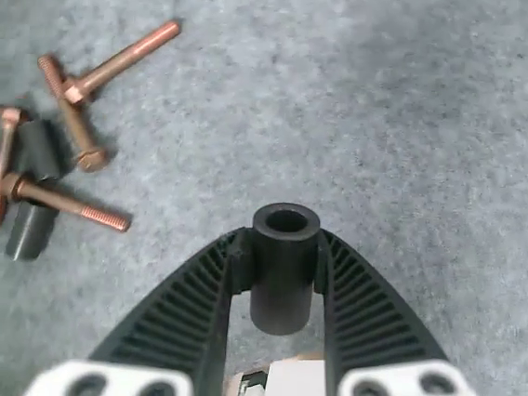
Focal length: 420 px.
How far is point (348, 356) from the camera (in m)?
0.084
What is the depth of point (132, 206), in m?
0.260
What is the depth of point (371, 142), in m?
0.254
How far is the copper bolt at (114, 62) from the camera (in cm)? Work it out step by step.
Actual size ≈ 7.6 cm
Edge pixels: (65, 95), (175, 22)
Size in the image = sqrt((175 - 65)^2 + (95 - 22)^2) = 132 px
Distance from the camera = focal length * actual size / size in the image = 420 * 7.6 / 132 = 24.2 cm
